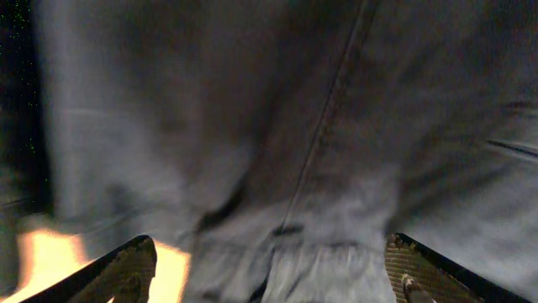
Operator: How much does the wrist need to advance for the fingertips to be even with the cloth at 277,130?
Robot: 1.1 inches
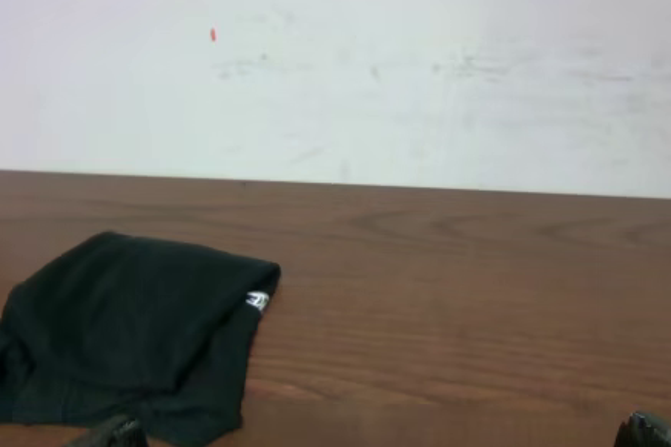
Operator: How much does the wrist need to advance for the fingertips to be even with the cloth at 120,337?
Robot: 7.8 inches
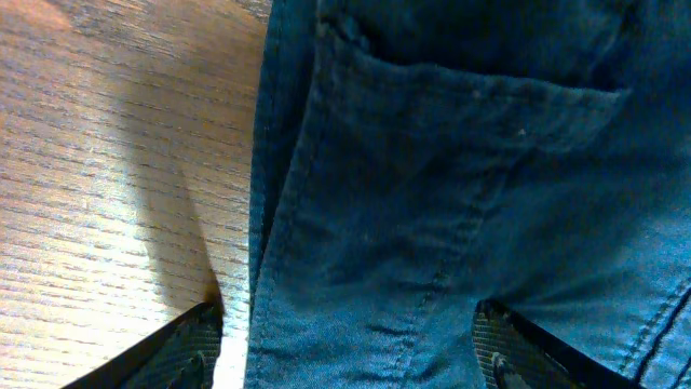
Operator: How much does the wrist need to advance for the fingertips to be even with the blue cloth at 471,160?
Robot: 0.4 inches
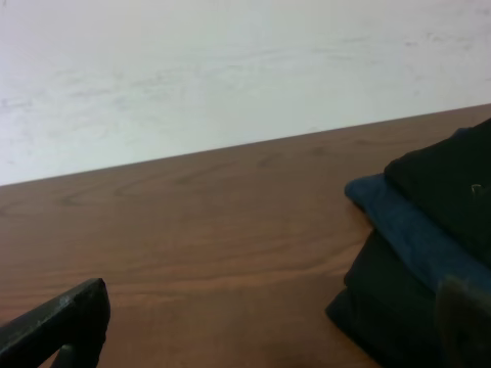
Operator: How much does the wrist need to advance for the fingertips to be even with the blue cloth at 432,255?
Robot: 6.2 inches
